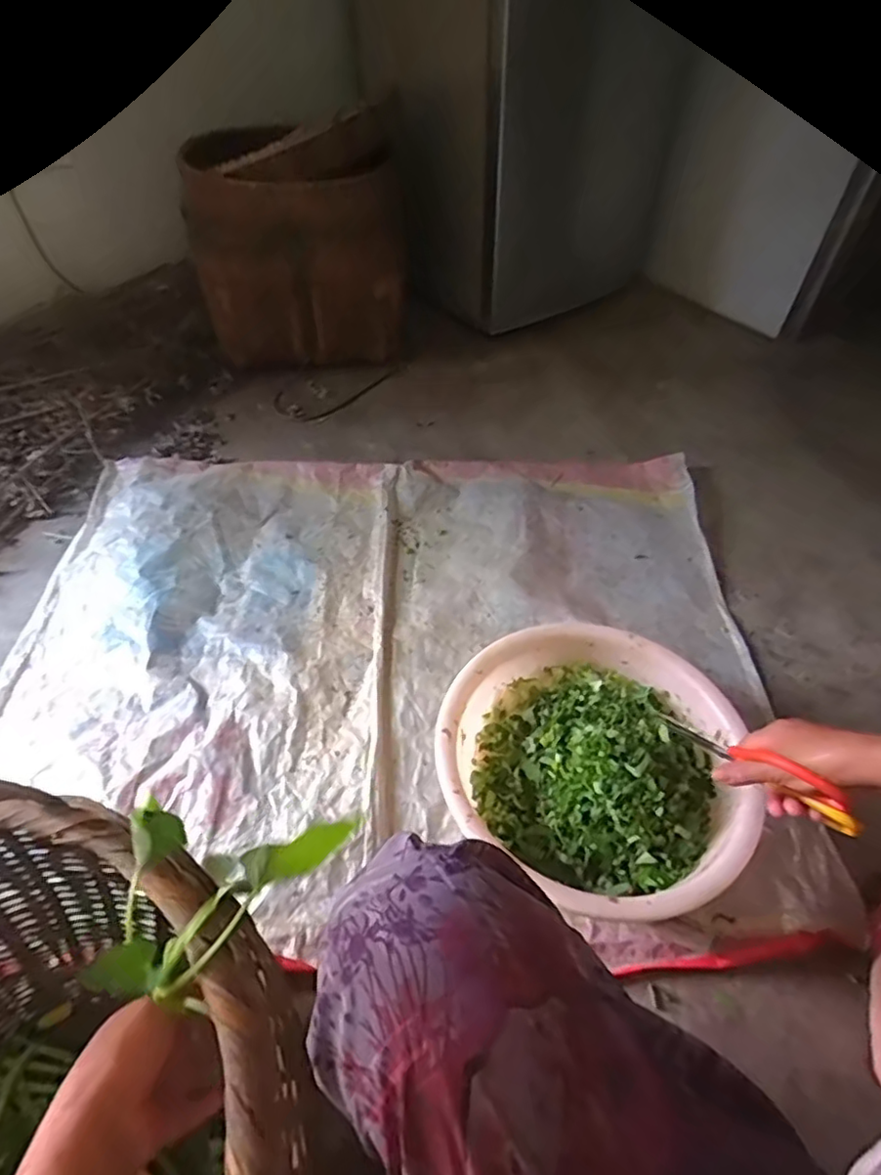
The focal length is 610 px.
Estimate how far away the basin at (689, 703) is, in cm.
73.9
